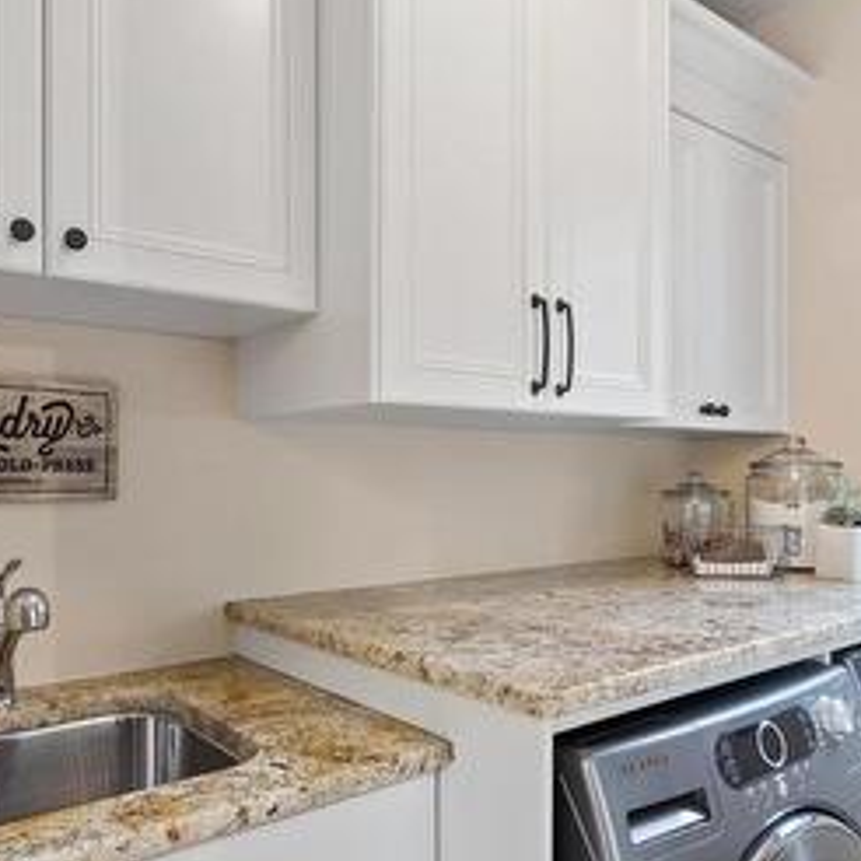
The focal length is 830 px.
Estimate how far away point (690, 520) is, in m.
2.191
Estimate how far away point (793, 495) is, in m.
2.086
